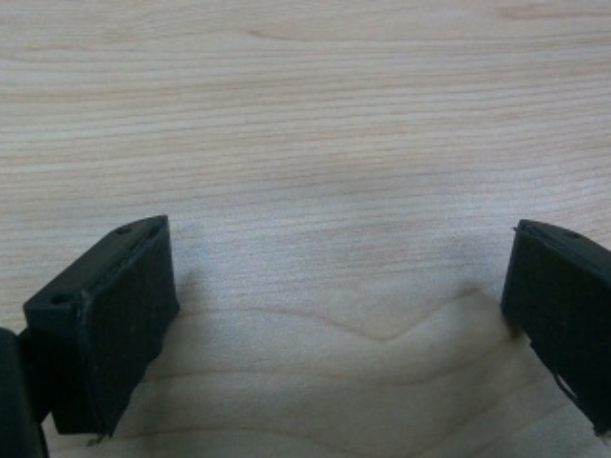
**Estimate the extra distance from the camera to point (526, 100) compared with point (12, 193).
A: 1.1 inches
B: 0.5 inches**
A: 1.1 inches

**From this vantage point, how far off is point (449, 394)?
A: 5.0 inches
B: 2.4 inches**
A: 5.0 inches

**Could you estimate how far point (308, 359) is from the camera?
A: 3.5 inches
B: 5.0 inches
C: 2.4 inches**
B: 5.0 inches

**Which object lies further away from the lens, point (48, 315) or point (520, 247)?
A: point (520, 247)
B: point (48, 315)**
A: point (520, 247)

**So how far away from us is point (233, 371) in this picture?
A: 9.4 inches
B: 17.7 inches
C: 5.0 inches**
C: 5.0 inches

